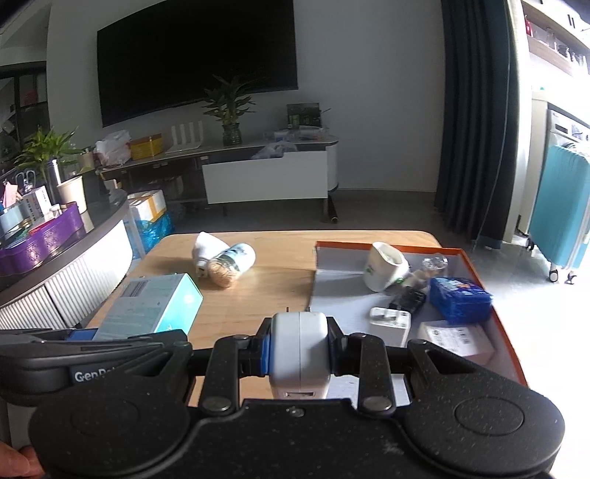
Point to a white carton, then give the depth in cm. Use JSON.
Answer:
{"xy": [457, 337], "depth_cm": 23.6}

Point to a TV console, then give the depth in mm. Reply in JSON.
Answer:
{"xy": [266, 177], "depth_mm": 1162}

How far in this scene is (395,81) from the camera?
3.928ft

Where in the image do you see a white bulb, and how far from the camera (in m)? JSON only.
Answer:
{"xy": [207, 251], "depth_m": 0.390}

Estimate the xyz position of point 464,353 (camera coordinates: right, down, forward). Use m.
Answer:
(0.159, 0.090, 0.218)

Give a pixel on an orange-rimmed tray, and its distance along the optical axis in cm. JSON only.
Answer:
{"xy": [344, 285], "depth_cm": 36.1}

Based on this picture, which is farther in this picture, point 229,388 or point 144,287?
point 144,287

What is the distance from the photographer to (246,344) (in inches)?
3.79

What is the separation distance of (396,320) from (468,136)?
3.988ft

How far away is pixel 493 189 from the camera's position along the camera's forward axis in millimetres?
897

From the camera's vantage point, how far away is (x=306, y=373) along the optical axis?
9.6cm

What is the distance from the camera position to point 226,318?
0.322 metres

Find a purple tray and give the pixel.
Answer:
(40, 240)

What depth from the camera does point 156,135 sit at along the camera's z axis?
4.445 feet

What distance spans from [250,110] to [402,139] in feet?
2.840

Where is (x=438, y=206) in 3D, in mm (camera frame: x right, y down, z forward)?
(800, -303, 1402)

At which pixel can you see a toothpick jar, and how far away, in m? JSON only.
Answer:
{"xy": [232, 264], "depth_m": 0.363}

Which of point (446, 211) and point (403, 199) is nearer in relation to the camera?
point (446, 211)

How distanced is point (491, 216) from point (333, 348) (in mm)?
1236

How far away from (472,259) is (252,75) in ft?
4.621

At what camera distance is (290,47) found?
1122 millimetres

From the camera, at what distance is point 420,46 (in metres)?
1.058

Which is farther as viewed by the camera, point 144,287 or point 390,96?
point 390,96
